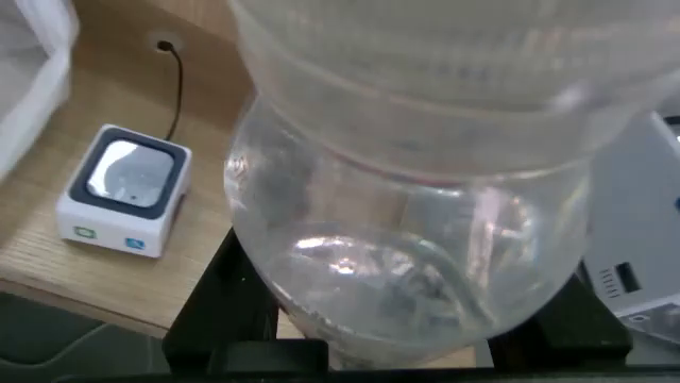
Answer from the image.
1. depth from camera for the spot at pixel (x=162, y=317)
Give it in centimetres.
34.3
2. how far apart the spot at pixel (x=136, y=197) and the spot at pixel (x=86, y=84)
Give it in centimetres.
23.1
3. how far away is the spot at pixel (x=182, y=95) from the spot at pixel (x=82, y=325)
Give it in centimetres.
75.4
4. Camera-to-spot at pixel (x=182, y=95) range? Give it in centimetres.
50.4
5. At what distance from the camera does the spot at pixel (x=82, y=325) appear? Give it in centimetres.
88.1
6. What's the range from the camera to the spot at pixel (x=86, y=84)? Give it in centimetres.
45.0
